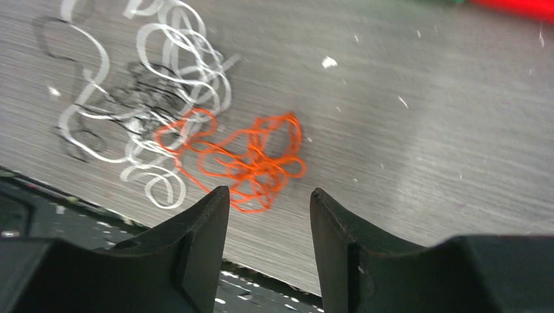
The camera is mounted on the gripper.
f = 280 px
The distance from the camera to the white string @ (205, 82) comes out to 23.9 cm.
